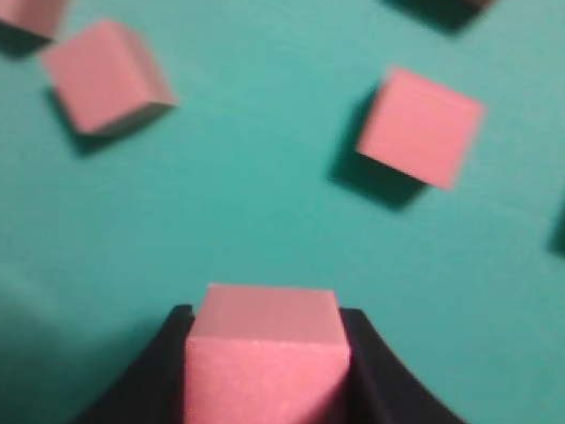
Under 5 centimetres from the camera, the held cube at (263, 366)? no
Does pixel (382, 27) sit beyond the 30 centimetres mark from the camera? no
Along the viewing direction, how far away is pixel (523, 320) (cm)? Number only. 20.5
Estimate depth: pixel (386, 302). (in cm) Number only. 21.0
